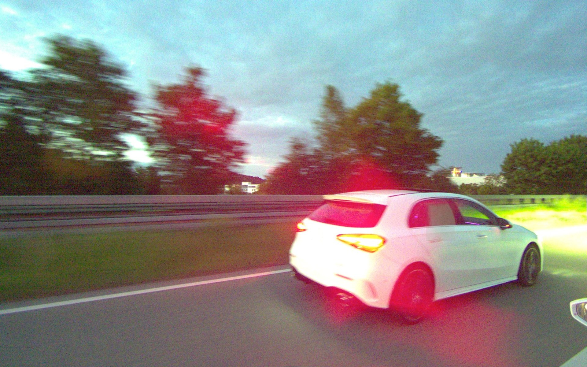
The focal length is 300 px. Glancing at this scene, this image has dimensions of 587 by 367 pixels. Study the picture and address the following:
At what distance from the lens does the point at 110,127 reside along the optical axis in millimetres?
16417

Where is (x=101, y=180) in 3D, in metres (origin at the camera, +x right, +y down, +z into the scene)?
(-11.07, -0.26, 17.15)

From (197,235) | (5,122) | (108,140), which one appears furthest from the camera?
(108,140)

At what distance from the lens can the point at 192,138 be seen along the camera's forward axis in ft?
62.7

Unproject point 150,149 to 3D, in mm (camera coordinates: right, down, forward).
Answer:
(-9343, -2250, 19419)

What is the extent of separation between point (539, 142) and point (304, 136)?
45.9 metres

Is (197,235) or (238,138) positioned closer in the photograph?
(197,235)

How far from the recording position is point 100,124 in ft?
49.3

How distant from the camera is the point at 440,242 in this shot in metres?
3.52

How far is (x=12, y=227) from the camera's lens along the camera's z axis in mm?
5826

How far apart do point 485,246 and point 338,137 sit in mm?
24114

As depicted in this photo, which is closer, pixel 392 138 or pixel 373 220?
pixel 373 220

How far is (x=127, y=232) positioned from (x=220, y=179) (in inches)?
583

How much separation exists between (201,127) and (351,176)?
16.3 m

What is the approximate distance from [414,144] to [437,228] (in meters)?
27.1

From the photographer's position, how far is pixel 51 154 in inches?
655

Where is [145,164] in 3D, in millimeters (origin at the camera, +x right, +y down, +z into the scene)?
(-10011, -1368, 20129)

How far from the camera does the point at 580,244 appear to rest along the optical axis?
8.23 metres

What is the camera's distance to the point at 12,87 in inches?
594

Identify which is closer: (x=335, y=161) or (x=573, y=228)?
(x=573, y=228)

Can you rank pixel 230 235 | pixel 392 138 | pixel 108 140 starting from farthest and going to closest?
1. pixel 392 138
2. pixel 108 140
3. pixel 230 235

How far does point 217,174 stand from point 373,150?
14058 millimetres

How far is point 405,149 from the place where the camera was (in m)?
28.5
